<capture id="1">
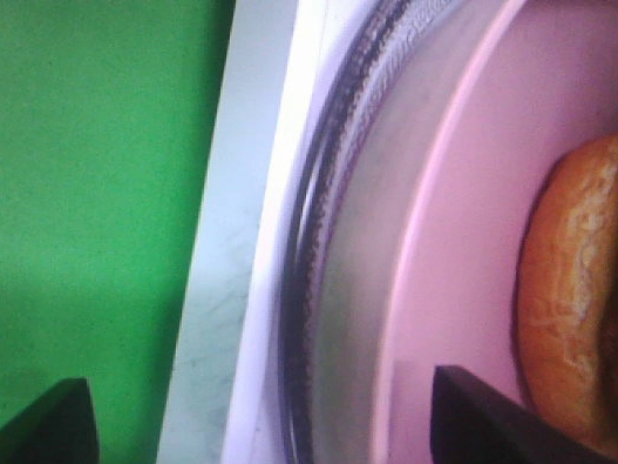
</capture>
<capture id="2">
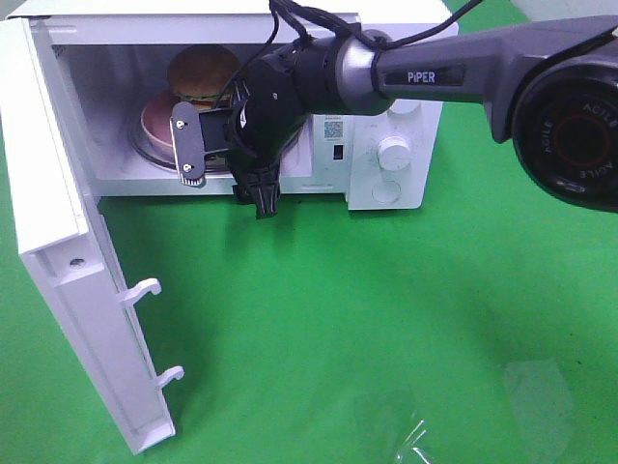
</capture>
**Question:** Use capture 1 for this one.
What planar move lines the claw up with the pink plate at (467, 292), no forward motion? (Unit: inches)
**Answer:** right by 2.4 / up by 0.2

